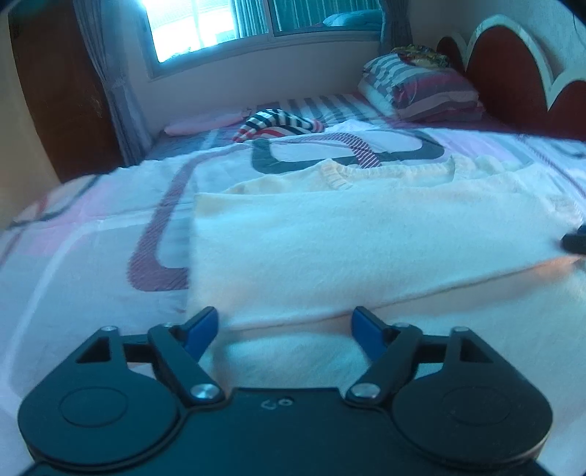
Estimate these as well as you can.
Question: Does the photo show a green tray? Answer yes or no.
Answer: no

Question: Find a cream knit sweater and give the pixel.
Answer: (x=366, y=234)

